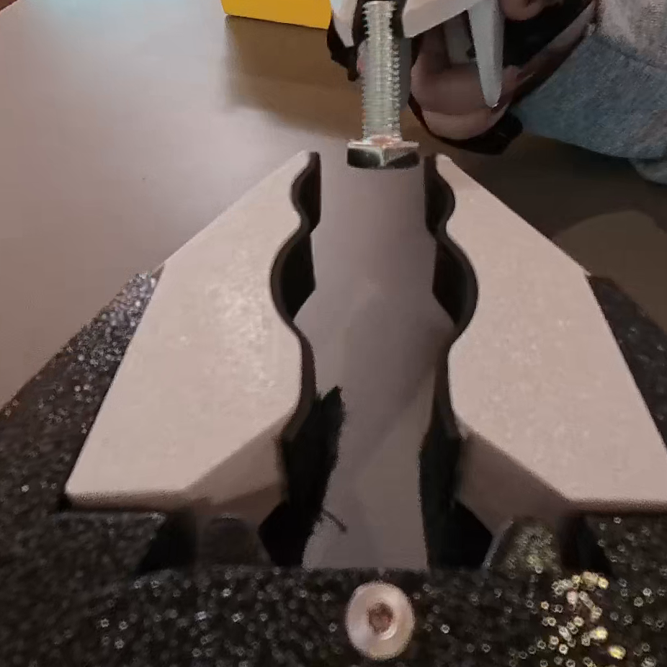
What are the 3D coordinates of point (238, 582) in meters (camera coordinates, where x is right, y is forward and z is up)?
(-0.008, 0.058, -0.021)

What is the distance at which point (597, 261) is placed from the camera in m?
0.231

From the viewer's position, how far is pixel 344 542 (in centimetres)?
17.6

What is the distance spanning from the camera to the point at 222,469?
0.231 ft

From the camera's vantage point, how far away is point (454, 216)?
0.103 m

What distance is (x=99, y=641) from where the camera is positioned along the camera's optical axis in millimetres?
56

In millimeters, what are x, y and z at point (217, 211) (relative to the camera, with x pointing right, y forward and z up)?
(-52, 264, 59)

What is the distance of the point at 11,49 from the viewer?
0.379 meters

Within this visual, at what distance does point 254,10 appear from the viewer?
385 mm

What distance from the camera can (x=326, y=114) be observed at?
310 mm

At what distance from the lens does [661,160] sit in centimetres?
24.1
